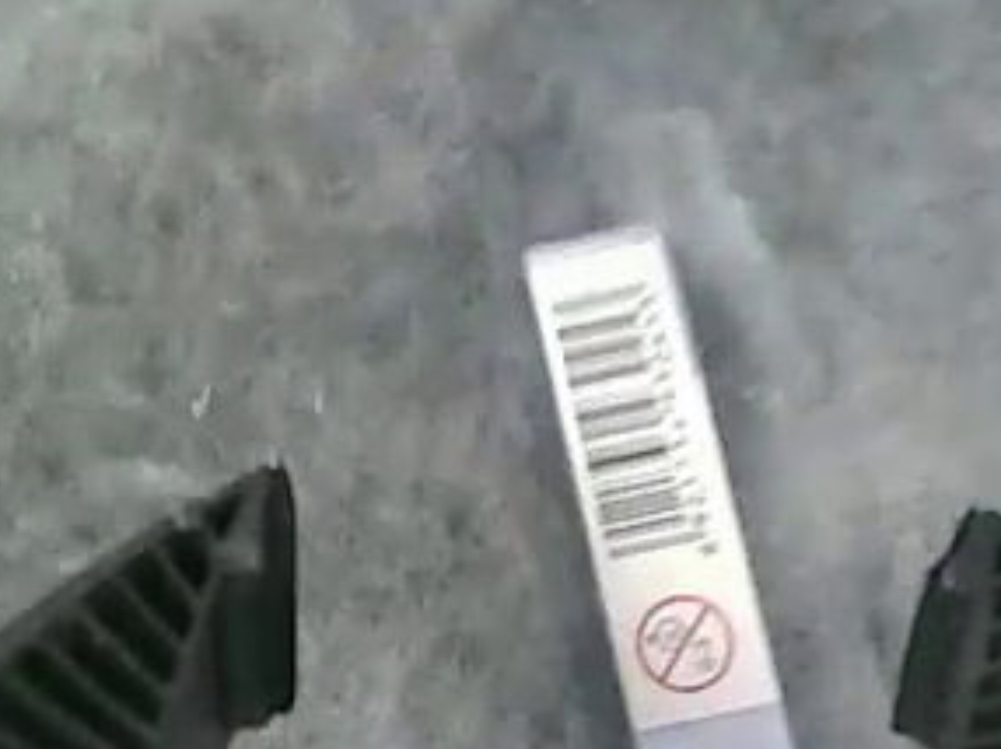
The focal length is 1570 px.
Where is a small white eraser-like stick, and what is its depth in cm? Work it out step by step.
Position in the image: (680, 603)
Edges: (587, 533), (734, 498)
Apparent size = √((734 − 587)² + (533 − 498)²) = 151 px
Physical size ≈ 1.6 cm
Depth = focal length × physical size ÷ apparent size = 1570 × 1.6 ÷ 151 = 16.6 cm
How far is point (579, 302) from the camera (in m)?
0.167
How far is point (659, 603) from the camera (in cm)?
17.0
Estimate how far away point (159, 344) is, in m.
0.179
